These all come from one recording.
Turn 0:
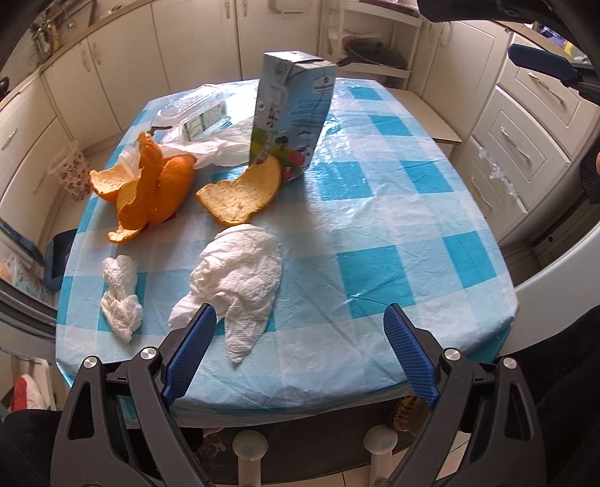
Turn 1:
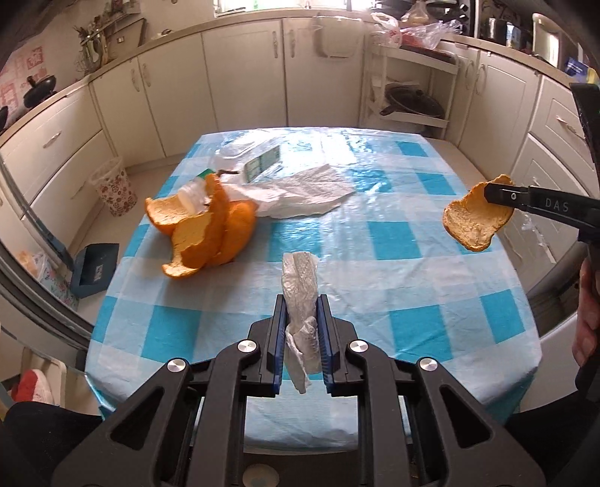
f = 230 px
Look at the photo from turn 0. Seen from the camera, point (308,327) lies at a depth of 15.6 cm.
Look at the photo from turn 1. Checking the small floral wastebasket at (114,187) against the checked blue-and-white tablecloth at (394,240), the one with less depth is the checked blue-and-white tablecloth.
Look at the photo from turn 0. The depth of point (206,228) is 19.7 cm.
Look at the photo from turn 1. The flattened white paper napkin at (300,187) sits 29.6 cm from the camera.
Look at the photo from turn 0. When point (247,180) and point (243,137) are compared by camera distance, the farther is point (243,137).
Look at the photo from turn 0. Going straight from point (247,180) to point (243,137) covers 8.0 cm.
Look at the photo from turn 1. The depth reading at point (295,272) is 13.1 cm.
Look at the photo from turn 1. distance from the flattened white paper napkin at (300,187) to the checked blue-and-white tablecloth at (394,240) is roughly 13.6 cm
